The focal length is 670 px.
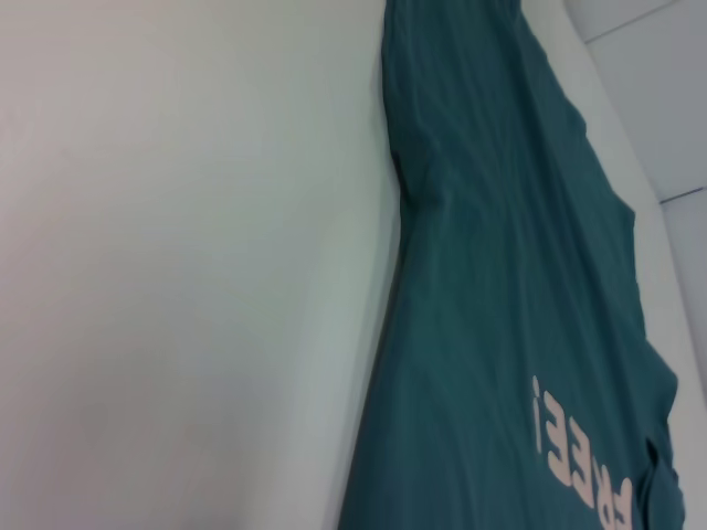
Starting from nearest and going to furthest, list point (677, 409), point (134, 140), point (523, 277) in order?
point (134, 140)
point (523, 277)
point (677, 409)

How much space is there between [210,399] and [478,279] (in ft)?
0.743

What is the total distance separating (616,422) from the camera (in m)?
0.532

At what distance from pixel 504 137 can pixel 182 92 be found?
346 mm

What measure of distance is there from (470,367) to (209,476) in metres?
0.182

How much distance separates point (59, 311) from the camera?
16.1 cm

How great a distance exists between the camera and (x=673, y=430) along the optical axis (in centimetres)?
73.2

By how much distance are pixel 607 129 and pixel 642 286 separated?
0.254 meters

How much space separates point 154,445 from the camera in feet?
0.565

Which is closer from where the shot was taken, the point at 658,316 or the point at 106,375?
the point at 106,375

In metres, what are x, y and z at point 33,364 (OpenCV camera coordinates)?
(-0.070, 0.021, 0.152)

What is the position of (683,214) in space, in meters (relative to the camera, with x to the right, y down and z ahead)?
(0.589, -0.096, 1.188)

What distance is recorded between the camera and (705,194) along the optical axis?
46.49 inches

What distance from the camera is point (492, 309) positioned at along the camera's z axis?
389 mm

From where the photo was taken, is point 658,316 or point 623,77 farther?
point 623,77

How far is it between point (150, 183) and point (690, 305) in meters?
1.090

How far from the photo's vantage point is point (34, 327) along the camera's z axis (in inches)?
6.08

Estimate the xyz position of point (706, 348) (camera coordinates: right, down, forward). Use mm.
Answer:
(555, 121, 1048)

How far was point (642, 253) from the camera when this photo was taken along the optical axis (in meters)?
0.904

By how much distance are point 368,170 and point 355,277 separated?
0.064 metres

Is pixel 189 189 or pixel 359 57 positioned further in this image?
pixel 359 57

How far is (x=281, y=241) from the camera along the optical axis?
0.798ft

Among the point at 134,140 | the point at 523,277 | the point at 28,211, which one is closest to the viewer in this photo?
the point at 28,211
